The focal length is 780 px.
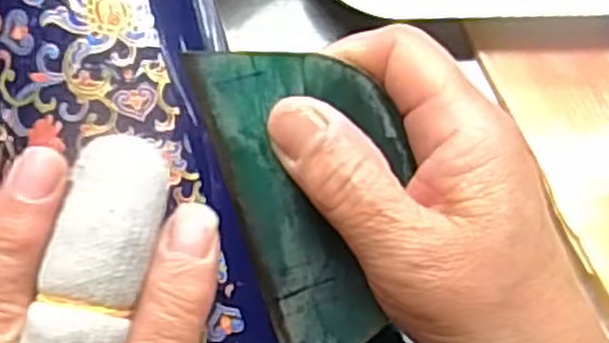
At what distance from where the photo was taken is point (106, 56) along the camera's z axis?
208mm

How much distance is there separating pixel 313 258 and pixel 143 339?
57 mm

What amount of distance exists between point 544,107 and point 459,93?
0.157 m

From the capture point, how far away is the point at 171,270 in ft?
0.635

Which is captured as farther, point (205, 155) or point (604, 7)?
point (604, 7)

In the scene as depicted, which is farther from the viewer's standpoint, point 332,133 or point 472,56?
point 472,56

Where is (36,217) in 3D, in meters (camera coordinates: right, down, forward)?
(-0.066, 0.011, 0.190)

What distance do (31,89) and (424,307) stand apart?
0.388 ft

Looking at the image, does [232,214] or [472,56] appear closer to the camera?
[232,214]

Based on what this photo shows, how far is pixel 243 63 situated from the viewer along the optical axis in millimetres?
223

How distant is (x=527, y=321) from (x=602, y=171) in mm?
170

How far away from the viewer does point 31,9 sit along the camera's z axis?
0.207 metres

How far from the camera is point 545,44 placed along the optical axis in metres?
0.367

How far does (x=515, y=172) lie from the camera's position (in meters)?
0.211

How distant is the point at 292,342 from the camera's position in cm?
22.3

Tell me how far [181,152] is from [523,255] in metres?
0.096

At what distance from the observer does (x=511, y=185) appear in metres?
0.209

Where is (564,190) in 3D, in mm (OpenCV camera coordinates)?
(117, 9, 347)

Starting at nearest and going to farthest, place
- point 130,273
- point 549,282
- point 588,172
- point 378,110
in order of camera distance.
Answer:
point 130,273 → point 549,282 → point 378,110 → point 588,172

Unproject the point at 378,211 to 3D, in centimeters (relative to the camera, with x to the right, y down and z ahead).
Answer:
(2.0, 1.1, 20.6)

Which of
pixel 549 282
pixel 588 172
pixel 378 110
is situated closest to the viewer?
pixel 549 282

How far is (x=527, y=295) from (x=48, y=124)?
0.441 feet

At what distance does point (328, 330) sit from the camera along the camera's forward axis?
0.740ft
